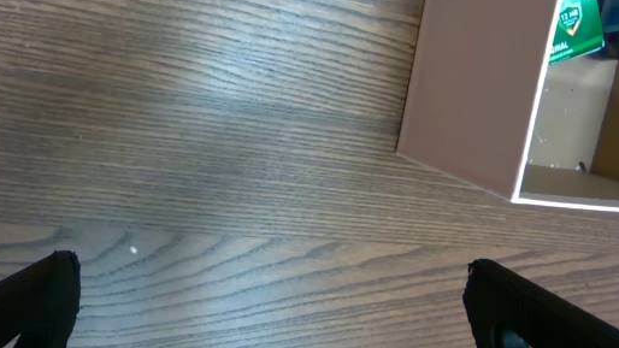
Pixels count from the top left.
In the end effector frame, the vertical misalignment between the approach axis and the green soap box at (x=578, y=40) is 0.5 inches up.
The green soap box lies ahead of the gripper tips, along the gripper axis, by 7.7 inches.
To grasp the green soap box, the jaws have to slide right.
